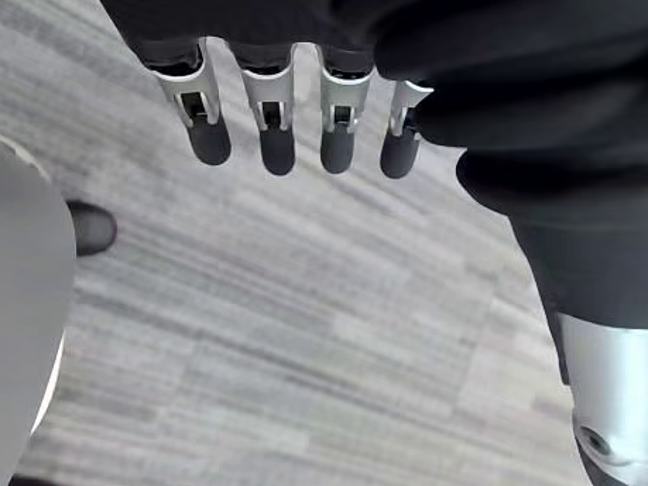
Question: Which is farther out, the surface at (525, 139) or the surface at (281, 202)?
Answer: The surface at (281, 202)

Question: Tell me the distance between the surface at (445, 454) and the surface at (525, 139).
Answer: 82.6 centimeters

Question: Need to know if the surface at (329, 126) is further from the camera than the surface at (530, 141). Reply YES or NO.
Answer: YES

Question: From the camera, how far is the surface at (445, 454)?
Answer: 76.2 centimeters

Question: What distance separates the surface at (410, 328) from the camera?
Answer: 72.8 centimeters

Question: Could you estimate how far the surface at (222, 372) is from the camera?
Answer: 59.7 centimeters

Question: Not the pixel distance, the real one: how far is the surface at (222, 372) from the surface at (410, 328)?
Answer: 32.3 centimeters

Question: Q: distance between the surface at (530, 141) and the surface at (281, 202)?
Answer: 57.2 centimeters

